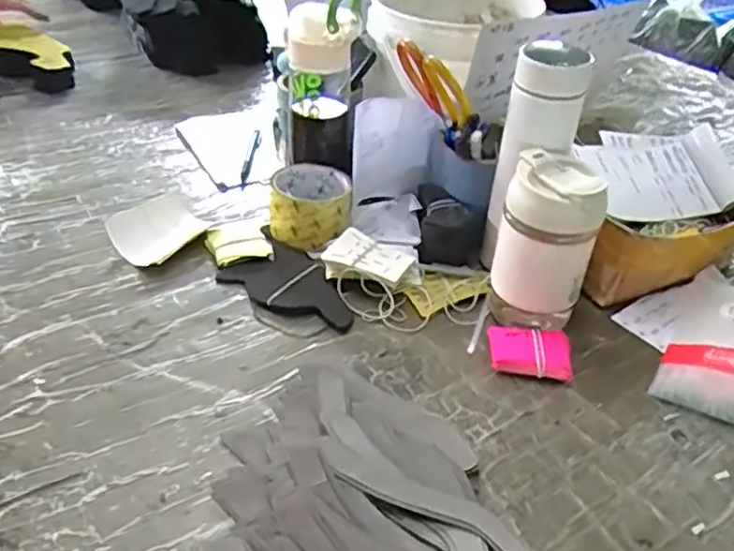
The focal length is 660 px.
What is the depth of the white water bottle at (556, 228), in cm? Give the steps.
Endpoints: (565, 153), (528, 326)
True span ≈ 16.1 cm
Span in pixels = √((565 − 528)² + (326 − 153)²) = 177 px
Depth = focal length × true span ÷ span in pixels = 660 × 16.1 ÷ 177 = 60.0 cm
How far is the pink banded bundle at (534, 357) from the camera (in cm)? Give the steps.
Endpoints: (489, 351), (571, 357)
True span ≈ 7.3 cm
Span in pixels = √((571 − 489)² + (357 − 351)²) = 82 px
Depth = focal length × true span ÷ span in pixels = 660 × 7.3 ÷ 82 = 58.8 cm
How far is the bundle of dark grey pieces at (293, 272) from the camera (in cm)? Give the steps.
Endpoints: (246, 261), (347, 331)
True span ≈ 12.4 cm
Span in pixels = √((347 − 246)² + (331 − 261)²) = 123 px
Depth = focal length × true span ÷ span in pixels = 660 × 12.4 ÷ 123 = 66.5 cm
